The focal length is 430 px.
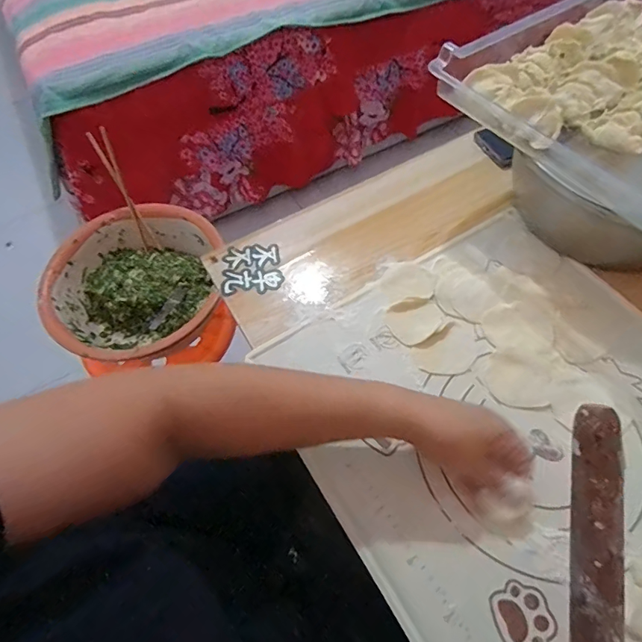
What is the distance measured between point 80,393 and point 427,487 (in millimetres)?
301

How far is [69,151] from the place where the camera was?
35.00 inches

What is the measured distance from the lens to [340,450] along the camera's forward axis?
419 mm

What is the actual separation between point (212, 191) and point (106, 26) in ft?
1.30

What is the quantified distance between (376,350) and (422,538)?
18.8 centimetres

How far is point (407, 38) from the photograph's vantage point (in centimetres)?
109.0

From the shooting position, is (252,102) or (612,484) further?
(252,102)

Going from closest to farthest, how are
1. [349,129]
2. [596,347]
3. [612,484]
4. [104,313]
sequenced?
[612,484] < [596,347] < [104,313] < [349,129]

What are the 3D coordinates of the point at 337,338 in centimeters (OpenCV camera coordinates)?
(1.9, 2.0, 48.4)

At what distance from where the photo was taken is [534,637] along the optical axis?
1.132ft

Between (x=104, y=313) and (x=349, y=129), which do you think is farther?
(x=349, y=129)

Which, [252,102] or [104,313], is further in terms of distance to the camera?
[252,102]

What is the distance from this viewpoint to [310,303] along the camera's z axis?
1.668ft

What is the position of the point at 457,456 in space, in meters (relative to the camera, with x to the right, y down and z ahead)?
(0.113, 0.112, 0.358)

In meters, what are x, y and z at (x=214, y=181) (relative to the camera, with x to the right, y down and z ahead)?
(-0.277, -0.363, 1.127)

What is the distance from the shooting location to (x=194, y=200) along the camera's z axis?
113.9 centimetres

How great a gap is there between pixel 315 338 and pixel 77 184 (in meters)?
0.76

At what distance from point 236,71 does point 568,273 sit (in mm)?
813

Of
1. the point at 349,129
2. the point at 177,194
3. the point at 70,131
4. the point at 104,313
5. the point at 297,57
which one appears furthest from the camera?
the point at 349,129

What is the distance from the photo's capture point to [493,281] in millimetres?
510

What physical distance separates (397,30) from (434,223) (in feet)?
2.51

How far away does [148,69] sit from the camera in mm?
859

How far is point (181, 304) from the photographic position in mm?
728
